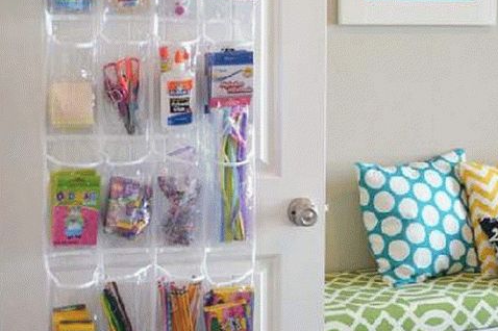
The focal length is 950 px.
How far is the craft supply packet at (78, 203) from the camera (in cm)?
202.7
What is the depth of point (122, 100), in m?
2.035
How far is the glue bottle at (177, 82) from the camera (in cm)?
205.1
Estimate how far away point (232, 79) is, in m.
2.082
